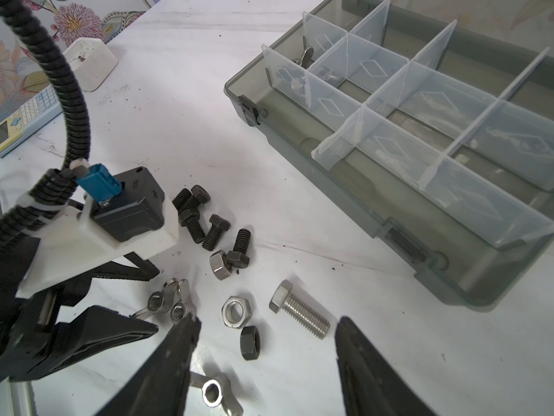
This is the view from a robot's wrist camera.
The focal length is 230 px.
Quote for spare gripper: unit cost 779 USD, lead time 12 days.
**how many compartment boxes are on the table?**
There is one compartment box.

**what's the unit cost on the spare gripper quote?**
779 USD

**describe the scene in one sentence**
A robot gripper and a black jointed device with a ribbed cable are around loose nuts and bolts on a white surface, next to a grey compartment box with clear dividers.

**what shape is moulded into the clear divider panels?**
The clear dividers have diamond shapes on them.

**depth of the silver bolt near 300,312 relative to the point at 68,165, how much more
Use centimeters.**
8.7 centimetres

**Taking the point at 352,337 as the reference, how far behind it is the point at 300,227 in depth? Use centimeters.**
15.7 centimetres

